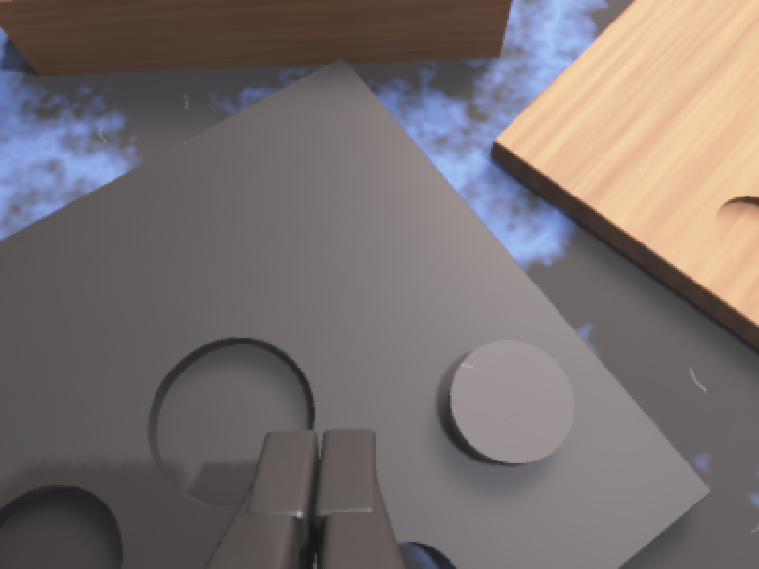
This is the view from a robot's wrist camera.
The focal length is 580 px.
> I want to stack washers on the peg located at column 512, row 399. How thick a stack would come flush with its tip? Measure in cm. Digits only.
0.9
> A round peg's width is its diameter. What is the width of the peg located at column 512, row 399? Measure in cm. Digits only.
3.8
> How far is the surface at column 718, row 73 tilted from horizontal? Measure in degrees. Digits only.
0
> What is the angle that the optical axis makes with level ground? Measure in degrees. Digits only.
68
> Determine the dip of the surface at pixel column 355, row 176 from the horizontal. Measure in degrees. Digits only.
0
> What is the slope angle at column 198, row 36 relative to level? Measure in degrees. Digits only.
90
